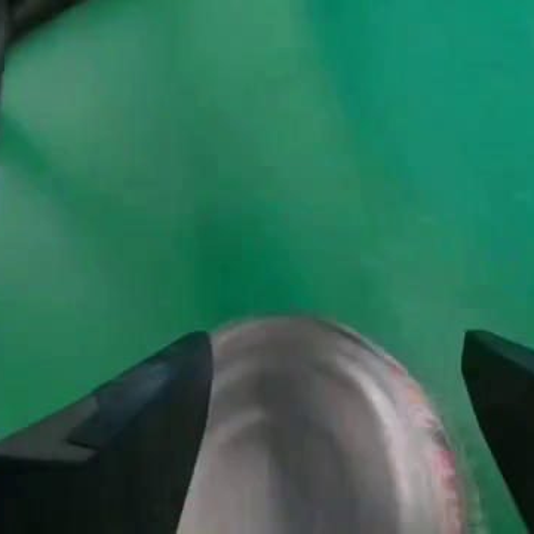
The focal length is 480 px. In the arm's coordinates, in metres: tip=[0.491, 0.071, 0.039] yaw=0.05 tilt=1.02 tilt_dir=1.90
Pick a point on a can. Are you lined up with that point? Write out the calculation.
Can: at (327, 459)
Going straight down, the gripper lands at: (383, 395)
Offset right in the image ~ -0.017 m
Offset up in the image ~ -0.016 m
Image right, in the arm's axes = (cos(yaw), sin(yaw)) = (cos(0.05), sin(0.05)) = (0.999, 0.050)
Image up, in the arm's axes = (-sin(yaw), cos(yaw)) = (-0.050, 0.999)
Move = offset right * image right + offset up * image up = -0.017 * (0.999, 0.050) + (-0.016) * (-0.050, 0.999) = (-0.016, -0.017) m
Target = tip + move = (0.491, 0.071) + (-0.016, -0.017) = (0.475, 0.054) m
Distance to move = sqrt((-0.016)**2 + (-0.017)**2) = 0.023 m
Lined up (within 0.02 m)? 0.023 >= 0.02, so no
